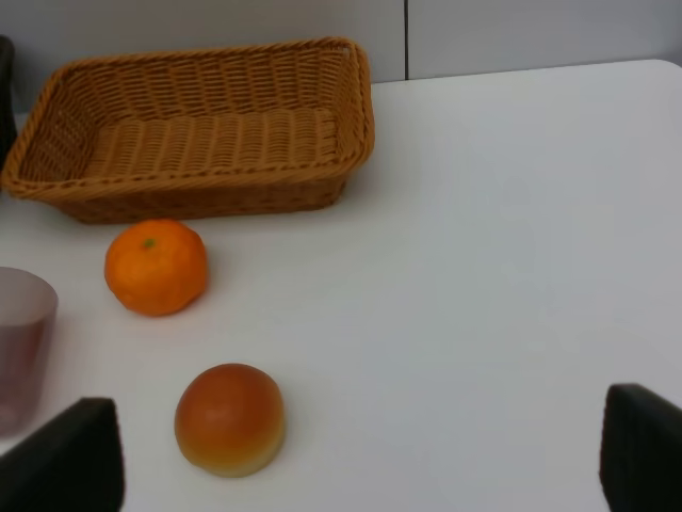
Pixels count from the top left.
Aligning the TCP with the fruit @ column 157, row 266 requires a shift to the left.
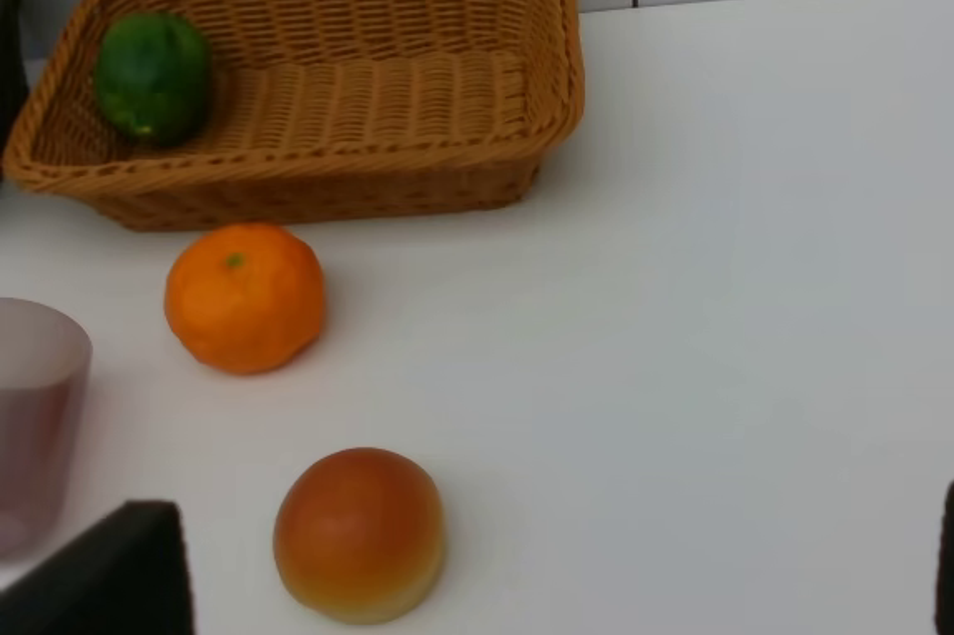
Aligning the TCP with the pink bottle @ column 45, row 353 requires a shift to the left.
